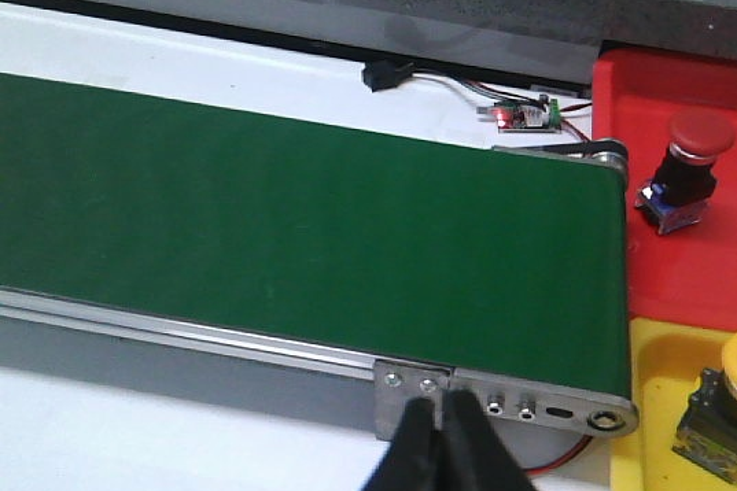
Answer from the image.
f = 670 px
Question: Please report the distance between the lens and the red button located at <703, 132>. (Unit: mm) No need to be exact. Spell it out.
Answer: three hundred eighty-nine millimetres

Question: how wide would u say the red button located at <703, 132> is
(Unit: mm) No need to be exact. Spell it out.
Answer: thirty-six millimetres

